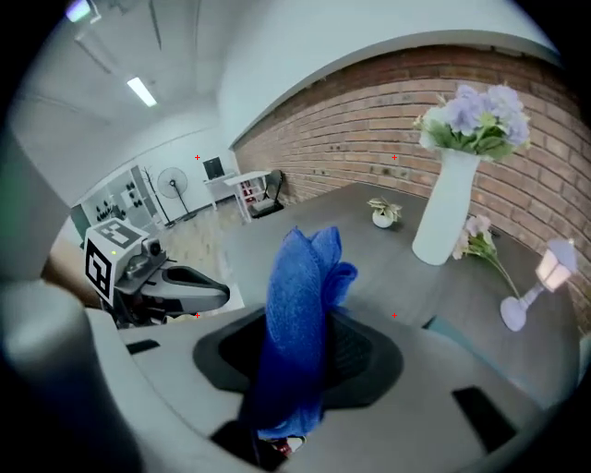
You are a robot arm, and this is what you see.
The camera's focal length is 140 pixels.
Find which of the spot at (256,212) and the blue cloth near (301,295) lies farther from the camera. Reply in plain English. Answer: Farther: the spot at (256,212)
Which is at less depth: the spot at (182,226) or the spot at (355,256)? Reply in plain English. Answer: The spot at (355,256).
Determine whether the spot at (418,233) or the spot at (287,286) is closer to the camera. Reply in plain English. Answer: The spot at (287,286).
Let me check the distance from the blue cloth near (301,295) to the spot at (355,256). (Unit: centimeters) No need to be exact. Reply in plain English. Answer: Best guess: 27 centimeters.
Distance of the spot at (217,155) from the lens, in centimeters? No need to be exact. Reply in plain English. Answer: Around 319 centimeters.
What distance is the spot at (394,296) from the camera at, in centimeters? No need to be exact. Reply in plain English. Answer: Roughly 21 centimeters.
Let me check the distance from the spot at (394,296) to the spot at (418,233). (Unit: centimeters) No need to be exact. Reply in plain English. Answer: Best guess: 17 centimeters.
